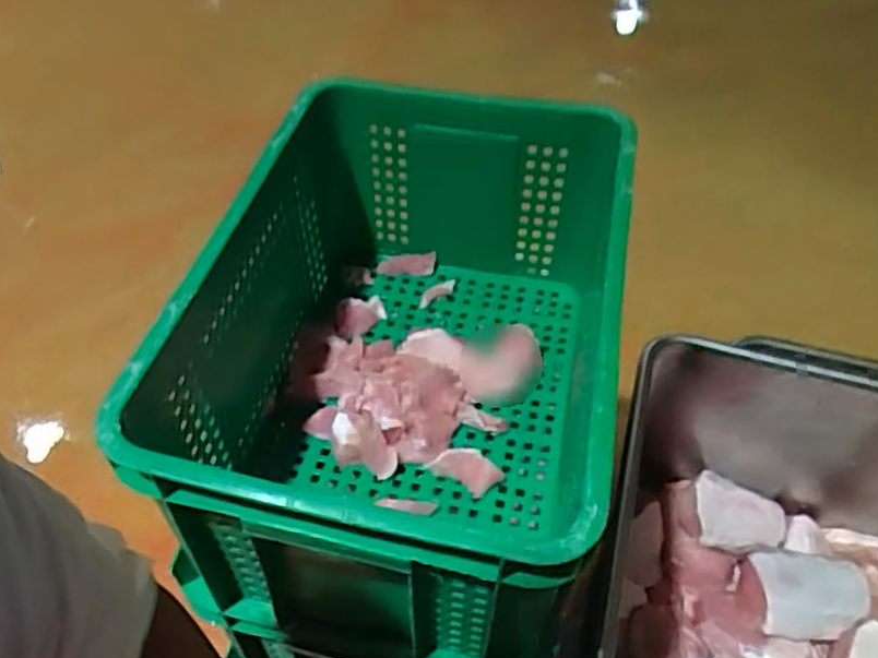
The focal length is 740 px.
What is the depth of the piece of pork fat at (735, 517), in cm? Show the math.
Edge pixels: (695, 490), (786, 534)
True size ≈ 15.0 cm
Size in the image = √((786 - 695)² + (534 - 490)²) = 101 px
Distance from the camera = focal length × true size / size in the image = 740 × 15.0 / 101 = 109.9 cm
